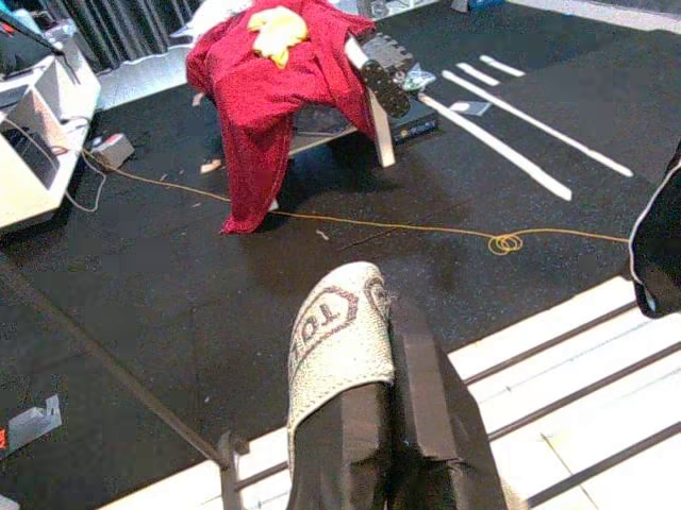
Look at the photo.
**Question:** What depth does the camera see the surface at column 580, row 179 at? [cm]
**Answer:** about 123.7 cm

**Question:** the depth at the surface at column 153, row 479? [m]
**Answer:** about 0.861 m

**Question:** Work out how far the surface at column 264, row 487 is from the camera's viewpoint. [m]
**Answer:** about 0.814 m

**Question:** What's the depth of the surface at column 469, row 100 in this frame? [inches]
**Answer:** about 66.2 in

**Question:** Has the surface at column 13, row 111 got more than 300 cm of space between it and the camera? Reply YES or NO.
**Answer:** NO

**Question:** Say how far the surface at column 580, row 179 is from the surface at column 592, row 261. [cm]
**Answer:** about 33.0 cm

